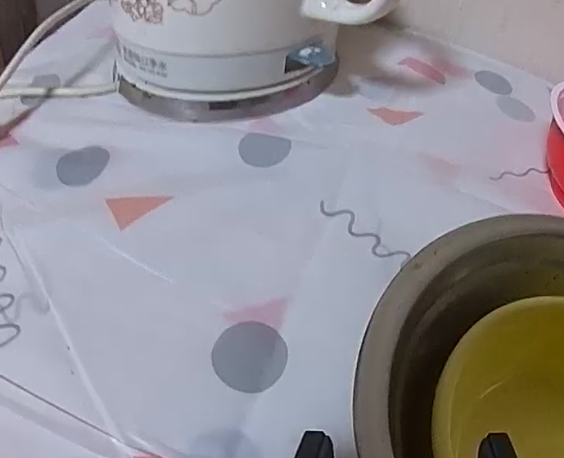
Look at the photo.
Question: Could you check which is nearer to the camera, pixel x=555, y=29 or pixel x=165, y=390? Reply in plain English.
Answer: That's pixel x=165, y=390.

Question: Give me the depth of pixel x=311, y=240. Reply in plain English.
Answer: Around 235 mm.

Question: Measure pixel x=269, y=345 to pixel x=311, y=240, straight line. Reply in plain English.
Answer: Looks like 58 mm.

